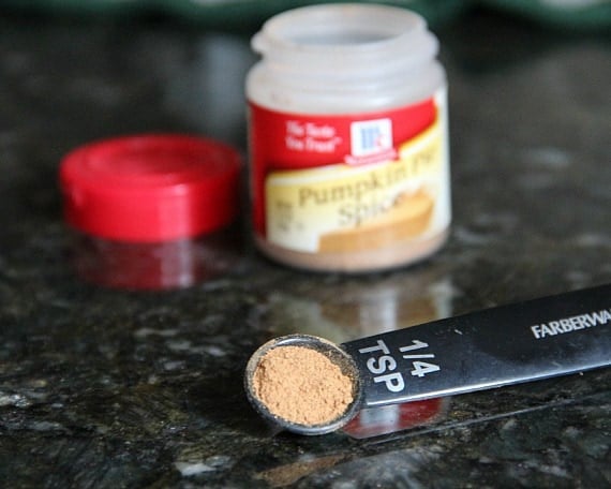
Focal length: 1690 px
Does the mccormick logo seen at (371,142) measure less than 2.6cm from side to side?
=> Yes.
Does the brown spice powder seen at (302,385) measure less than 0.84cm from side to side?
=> No.
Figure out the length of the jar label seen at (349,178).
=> 4.3cm.
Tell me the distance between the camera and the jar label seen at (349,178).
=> 36.9cm.
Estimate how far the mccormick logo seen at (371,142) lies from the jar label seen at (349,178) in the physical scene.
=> 0.9cm.
